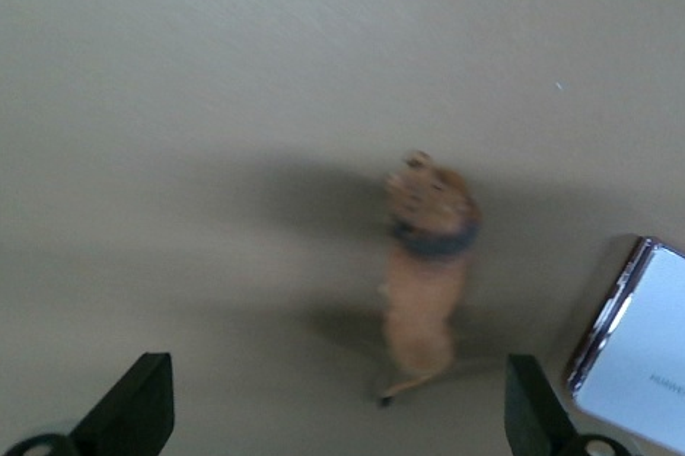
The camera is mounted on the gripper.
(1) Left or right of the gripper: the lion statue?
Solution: Right
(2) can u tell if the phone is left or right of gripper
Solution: Right
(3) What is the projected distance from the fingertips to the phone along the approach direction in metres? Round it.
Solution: 0.09 m
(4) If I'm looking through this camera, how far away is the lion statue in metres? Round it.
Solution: 0.20 m
